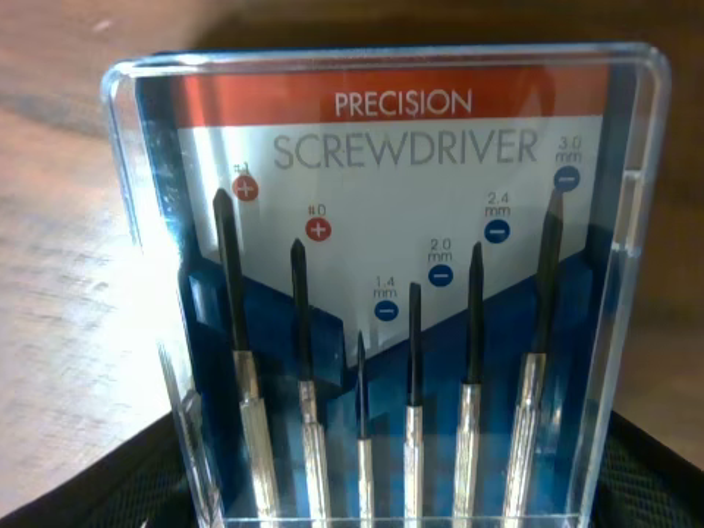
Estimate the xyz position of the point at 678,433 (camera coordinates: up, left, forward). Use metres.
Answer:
(-0.036, -0.070, 0.096)

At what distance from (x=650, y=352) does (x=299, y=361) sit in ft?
0.22

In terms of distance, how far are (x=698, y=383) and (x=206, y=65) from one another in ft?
0.35

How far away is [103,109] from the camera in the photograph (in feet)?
0.26

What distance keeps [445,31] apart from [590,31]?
22 millimetres

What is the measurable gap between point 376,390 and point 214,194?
0.127 ft

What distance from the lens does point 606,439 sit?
73mm

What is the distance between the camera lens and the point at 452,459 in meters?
0.08

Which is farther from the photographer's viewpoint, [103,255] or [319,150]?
[103,255]

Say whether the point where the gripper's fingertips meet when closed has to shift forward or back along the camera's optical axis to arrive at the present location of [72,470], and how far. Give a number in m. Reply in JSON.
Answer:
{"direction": "forward", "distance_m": 0.018}

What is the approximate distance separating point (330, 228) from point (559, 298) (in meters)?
0.04

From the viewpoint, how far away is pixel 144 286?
0.09m

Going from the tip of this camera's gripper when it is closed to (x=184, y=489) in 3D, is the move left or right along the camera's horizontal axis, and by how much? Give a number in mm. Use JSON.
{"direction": "left", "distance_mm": 35}

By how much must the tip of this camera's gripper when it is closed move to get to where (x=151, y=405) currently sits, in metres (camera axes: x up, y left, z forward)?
(0.005, 0.049, 0.009)

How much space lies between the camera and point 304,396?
3.03 inches

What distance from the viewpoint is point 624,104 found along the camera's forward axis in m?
0.06

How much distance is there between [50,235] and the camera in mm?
90

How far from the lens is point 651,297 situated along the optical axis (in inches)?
3.32

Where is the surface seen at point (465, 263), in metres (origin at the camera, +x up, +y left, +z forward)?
(0.000, -0.017, 0.071)

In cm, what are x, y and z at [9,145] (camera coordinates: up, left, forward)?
(2.0, 5.8, 8.4)

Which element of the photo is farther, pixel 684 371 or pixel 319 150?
pixel 684 371

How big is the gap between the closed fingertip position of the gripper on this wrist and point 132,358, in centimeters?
5.3

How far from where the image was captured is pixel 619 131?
2.58 inches
